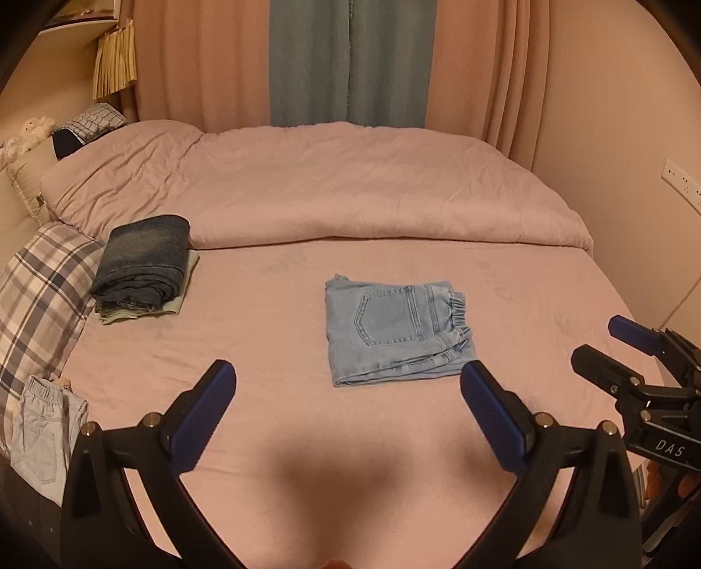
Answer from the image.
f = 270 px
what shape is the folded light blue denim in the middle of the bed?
roughly rectangular
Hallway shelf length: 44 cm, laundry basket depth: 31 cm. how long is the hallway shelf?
The hallway shelf is 44 cm long.
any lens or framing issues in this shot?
Yes, the corners are dark and the view looks wide-angle, with gripper parts covering the lower edges.
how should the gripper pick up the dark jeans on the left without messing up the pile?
Grip the whole folded bundle firmly and lift it slowly straight up so it doesn't unfold or drag the green item below.
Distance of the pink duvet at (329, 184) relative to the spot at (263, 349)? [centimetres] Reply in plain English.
roughly 44.9 cm
